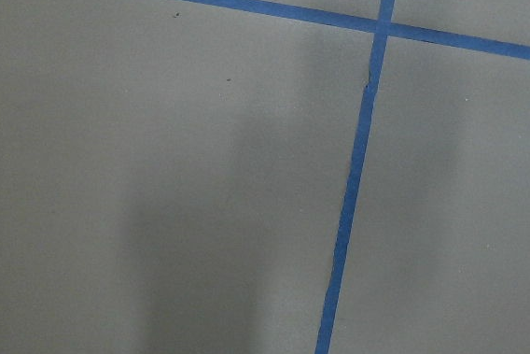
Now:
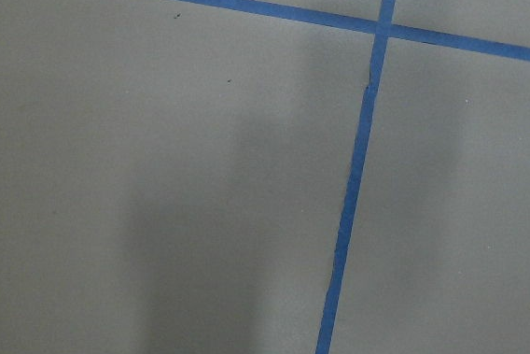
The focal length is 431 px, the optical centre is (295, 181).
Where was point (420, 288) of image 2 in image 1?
[420, 287]
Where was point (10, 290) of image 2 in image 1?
[9, 290]
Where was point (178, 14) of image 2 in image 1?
[178, 13]
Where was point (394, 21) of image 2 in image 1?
[393, 19]
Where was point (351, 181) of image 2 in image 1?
[350, 180]
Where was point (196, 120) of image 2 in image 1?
[195, 119]
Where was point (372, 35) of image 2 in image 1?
[372, 34]
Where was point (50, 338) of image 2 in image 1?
[50, 338]
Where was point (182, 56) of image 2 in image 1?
[181, 55]
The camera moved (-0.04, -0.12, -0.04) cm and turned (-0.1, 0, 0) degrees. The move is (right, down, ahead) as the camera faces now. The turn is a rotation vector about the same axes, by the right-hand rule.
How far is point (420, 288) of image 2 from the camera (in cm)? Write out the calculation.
Match in image 1: (420, 287)
Lens distortion: small
With the camera's turn undone = (420, 287) rotated by (0.1, 0, 0) degrees = (420, 286)
Shift in y = 286 − 288 = -2 px, too small to triangulate
Depth by eye ≈ 33.3 cm
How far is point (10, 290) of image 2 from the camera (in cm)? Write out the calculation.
Match in image 1: (9, 290)
Lens distortion: small
With the camera's turn undone = (9, 290) rotated by (0.1, 0, 0) degrees = (9, 289)
Shift in x = 9 − 10 = -1 px, too small to triangulate
Depth by eye ≈ 34.0 cm
